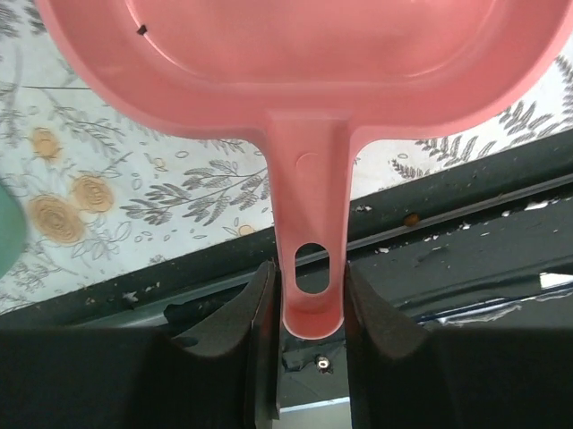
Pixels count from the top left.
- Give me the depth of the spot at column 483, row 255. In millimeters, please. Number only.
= 220
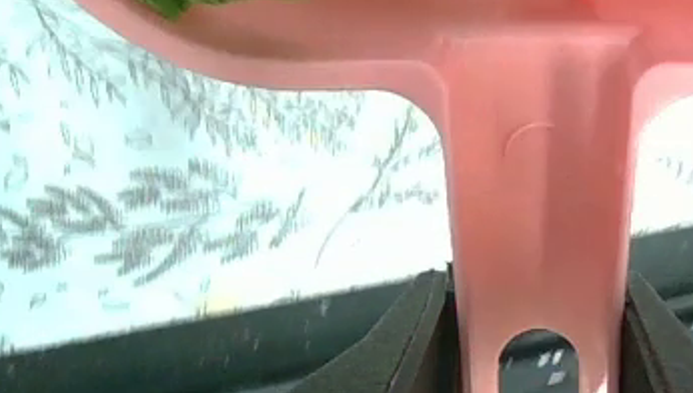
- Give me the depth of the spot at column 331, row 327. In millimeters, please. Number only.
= 312
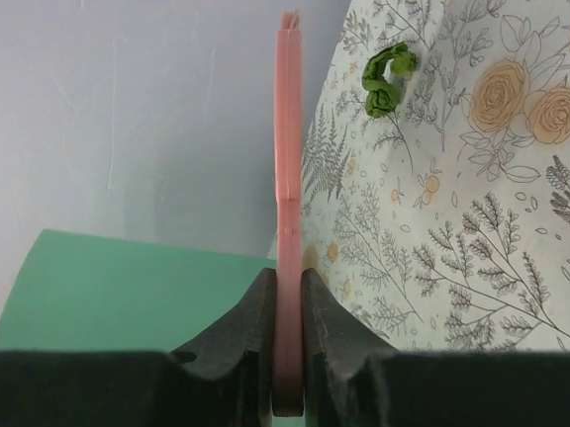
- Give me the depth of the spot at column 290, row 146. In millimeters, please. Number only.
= 152
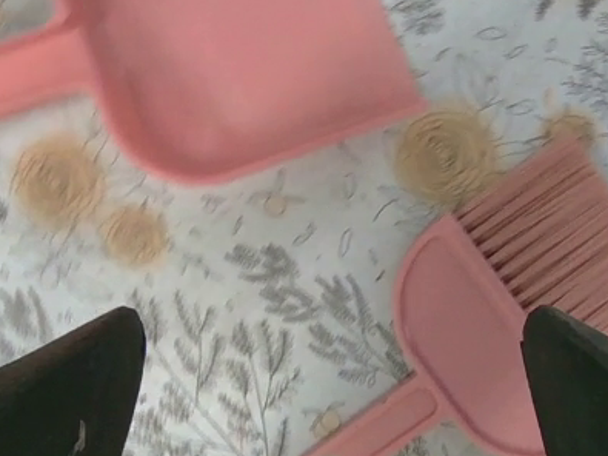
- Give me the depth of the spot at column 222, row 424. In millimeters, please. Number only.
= 300
